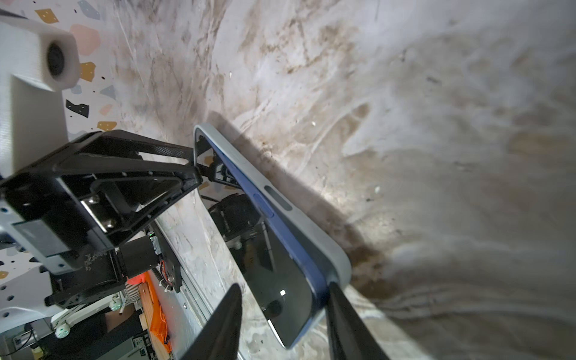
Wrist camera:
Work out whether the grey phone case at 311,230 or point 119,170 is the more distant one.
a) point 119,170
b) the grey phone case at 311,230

a

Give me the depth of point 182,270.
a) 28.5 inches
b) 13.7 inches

b

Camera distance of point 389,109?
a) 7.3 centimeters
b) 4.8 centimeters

a

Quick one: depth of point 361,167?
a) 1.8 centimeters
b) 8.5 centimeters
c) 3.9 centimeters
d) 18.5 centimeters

b

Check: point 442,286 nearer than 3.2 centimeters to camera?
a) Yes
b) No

b

